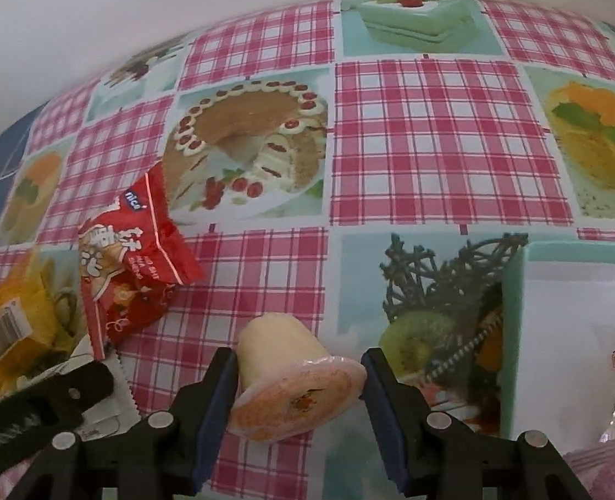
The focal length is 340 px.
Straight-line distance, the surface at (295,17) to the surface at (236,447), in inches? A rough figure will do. 11
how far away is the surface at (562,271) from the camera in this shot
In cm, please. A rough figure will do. 11
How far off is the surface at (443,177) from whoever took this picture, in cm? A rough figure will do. 15
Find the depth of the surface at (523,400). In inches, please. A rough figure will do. 4
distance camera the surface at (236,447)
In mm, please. 121
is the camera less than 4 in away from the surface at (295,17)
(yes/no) No.
